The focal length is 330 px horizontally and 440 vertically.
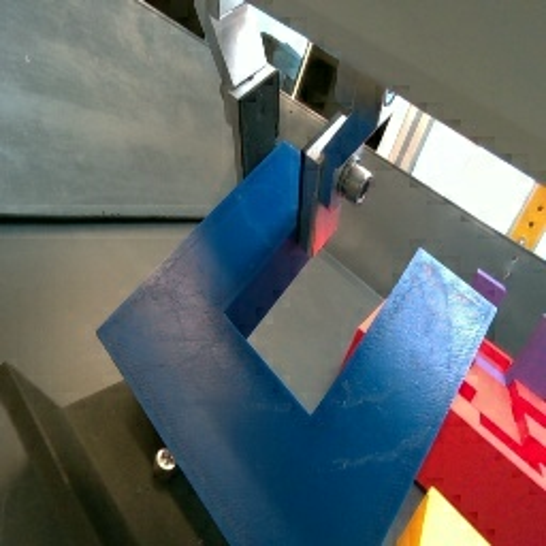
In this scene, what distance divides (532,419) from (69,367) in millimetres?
356

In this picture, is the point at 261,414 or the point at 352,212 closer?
the point at 261,414

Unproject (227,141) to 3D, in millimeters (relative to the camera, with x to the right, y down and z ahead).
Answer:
(-59, -145, 491)

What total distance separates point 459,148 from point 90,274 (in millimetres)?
577

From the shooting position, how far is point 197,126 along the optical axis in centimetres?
44.0

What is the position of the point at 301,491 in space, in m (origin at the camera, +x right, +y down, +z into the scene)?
(0.014, 0.064, 0.129)

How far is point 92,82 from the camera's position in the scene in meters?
0.32

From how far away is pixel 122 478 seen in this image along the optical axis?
0.480ft

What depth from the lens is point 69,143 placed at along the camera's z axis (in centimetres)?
29.0

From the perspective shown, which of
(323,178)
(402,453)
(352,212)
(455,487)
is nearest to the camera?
(402,453)

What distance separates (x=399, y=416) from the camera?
0.14 meters

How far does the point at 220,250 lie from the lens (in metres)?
0.18

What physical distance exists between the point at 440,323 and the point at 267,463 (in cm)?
9.4

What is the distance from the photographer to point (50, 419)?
12.9cm

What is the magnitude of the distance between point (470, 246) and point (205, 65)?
1.430ft

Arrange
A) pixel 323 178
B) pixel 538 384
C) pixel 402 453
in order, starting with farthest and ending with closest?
pixel 538 384
pixel 323 178
pixel 402 453

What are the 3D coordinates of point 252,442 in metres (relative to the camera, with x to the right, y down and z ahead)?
(-0.006, 0.053, 0.138)

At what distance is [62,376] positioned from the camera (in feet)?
0.58

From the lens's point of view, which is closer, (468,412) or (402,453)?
(402,453)

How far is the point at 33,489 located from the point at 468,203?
2.035 ft

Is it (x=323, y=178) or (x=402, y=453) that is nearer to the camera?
(x=402, y=453)

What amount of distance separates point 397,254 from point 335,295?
149 mm

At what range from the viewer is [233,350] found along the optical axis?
15.5cm
